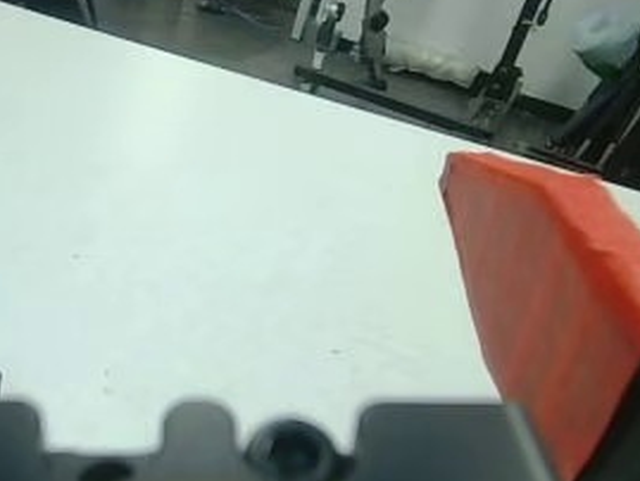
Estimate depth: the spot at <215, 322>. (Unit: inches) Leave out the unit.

13.8

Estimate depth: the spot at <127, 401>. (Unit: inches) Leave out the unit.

11.4

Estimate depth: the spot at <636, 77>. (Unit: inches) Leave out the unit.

97.7

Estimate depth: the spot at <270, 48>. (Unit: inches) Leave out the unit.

119.2

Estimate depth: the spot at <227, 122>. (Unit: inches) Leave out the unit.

22.3

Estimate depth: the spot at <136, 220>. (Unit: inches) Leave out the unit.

16.1

